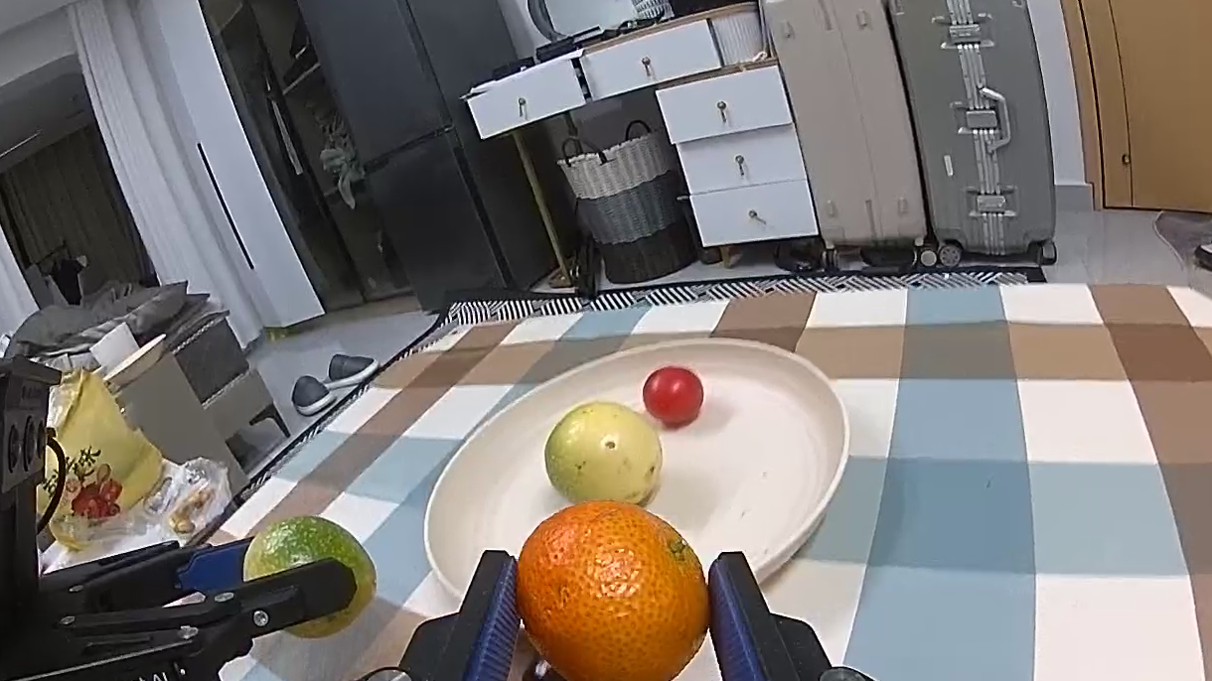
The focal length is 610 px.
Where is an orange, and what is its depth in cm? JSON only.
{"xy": [613, 602], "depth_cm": 11.6}
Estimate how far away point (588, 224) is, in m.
2.189
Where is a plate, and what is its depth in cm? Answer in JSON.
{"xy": [751, 476], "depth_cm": 31.4}
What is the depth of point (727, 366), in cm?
38.9
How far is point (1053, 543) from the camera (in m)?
0.213
